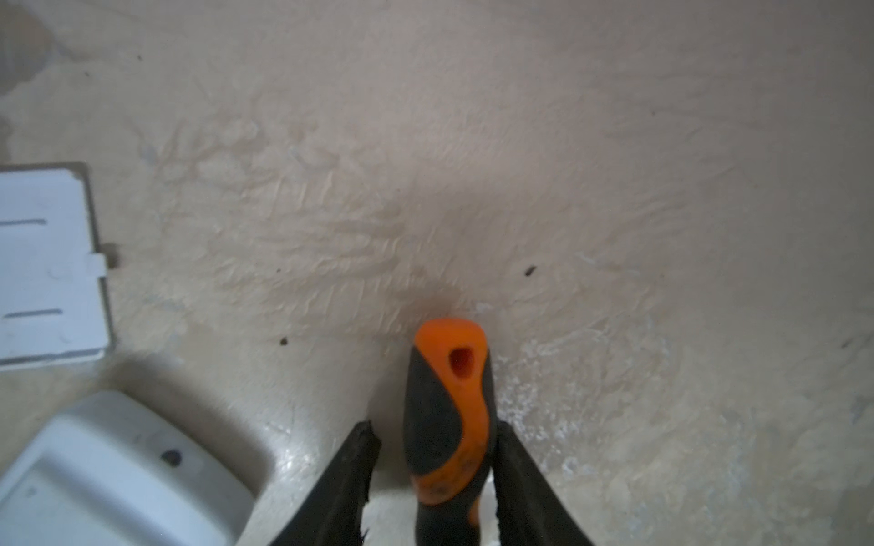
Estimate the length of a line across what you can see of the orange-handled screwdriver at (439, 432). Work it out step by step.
True size: about 2.4 cm
Opposite edges: (403, 432), (495, 432)
Size in pixels = 495 - 403 = 92 px
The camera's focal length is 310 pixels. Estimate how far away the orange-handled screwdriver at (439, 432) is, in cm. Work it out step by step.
Distance = focal length * true size / size in pixels = 310 * 2.4 / 92 = 8.1 cm
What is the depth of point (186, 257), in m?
0.089
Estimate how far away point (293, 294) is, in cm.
9.3
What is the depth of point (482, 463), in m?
0.077
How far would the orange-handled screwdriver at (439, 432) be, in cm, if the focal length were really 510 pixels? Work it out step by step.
Distance = focal length * true size / size in pixels = 510 * 2.4 / 92 = 13.3 cm
